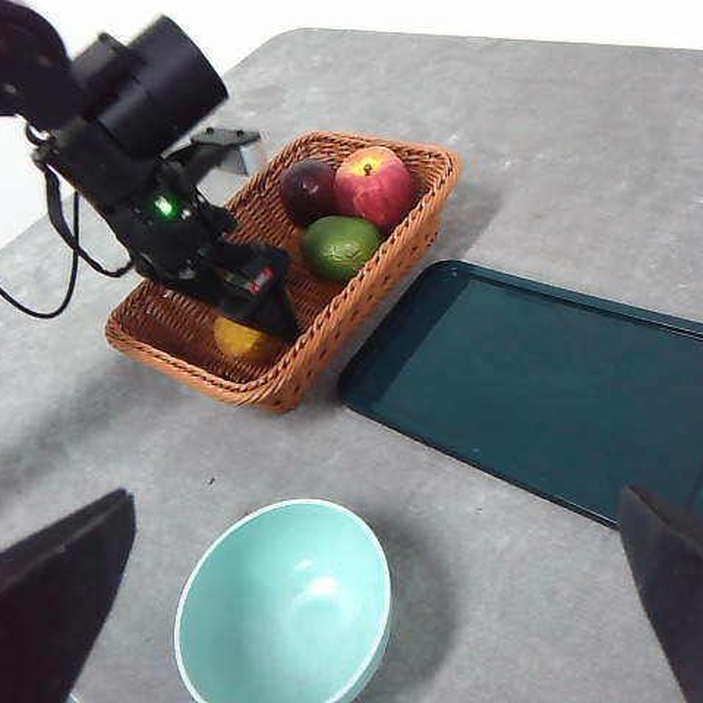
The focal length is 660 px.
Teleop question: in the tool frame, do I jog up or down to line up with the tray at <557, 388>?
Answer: down
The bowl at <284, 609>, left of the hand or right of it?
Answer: left
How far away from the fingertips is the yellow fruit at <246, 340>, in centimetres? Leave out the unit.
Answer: 40.2
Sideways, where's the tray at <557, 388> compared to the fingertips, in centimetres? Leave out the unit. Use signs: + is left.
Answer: -12.4
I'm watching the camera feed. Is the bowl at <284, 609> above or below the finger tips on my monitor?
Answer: below
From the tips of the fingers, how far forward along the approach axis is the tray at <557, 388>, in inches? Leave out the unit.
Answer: 12.1
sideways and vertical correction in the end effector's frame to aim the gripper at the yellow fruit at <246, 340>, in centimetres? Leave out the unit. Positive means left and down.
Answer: 10.0, 10.6
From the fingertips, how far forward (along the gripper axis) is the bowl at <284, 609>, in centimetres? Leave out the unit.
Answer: 21.3
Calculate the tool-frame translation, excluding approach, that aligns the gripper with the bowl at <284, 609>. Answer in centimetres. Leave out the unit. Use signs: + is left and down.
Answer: 5.6, 22.0
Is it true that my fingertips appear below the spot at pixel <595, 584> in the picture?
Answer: no
